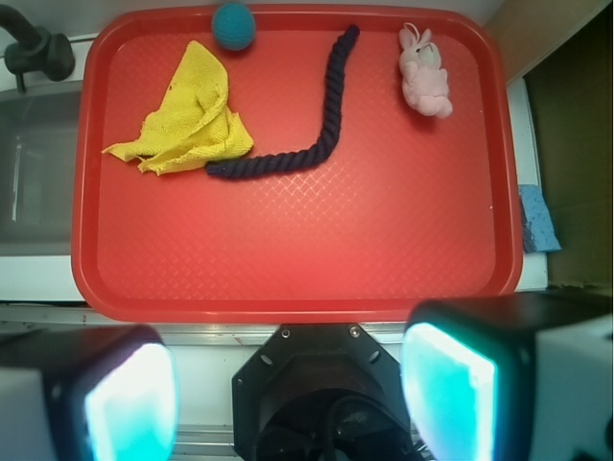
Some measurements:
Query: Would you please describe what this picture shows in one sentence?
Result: A robot gripper is positioned at the edge of a red tray holding a yellow cloth, a teal ball, a dark navy rope and a pink plush bunny, with a sink visible to the left.
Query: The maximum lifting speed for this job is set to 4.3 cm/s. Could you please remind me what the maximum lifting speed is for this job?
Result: The maximum lifting speed is 4.3 cm/s.
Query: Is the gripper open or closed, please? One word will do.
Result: Open
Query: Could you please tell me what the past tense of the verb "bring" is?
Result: The past tense of "bring" is "brought".
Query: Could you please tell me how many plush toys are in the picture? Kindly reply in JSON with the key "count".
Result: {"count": 1}
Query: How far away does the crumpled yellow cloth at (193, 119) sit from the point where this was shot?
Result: around 281 millimetres
